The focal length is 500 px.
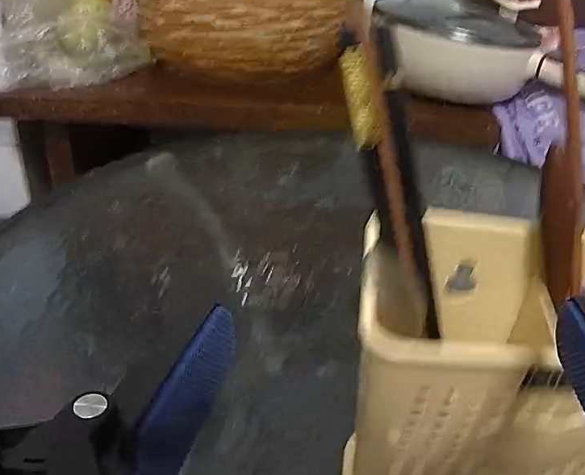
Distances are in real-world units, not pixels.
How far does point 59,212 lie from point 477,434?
41.3cm

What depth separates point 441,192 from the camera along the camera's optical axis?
506mm

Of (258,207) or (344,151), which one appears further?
(344,151)

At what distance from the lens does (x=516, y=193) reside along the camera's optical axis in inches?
20.22

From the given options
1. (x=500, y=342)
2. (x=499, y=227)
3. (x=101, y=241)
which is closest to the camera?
(x=499, y=227)

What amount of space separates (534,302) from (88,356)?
0.276 metres

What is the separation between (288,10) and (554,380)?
2.002ft

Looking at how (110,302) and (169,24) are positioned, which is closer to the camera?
(110,302)

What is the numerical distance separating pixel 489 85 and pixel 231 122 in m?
0.377

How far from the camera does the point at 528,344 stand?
0.193 m

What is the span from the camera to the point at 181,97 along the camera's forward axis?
0.667 metres

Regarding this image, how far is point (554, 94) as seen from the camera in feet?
2.164

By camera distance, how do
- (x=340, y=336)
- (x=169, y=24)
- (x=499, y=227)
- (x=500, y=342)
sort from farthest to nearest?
(x=169, y=24), (x=340, y=336), (x=500, y=342), (x=499, y=227)

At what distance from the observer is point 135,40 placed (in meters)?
0.716

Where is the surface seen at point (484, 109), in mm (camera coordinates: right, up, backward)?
(295, 197, -707)

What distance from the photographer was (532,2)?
25.96 inches

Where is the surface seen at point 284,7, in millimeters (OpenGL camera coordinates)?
(-20, 307, -620)

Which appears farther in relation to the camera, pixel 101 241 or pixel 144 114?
pixel 144 114

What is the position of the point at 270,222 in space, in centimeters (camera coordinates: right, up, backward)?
(-2.0, 1.4, -45.1)

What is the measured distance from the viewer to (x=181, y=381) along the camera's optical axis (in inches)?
3.72

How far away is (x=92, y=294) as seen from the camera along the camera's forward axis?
0.360m

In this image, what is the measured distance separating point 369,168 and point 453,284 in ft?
0.212

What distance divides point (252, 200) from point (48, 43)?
1.552 ft
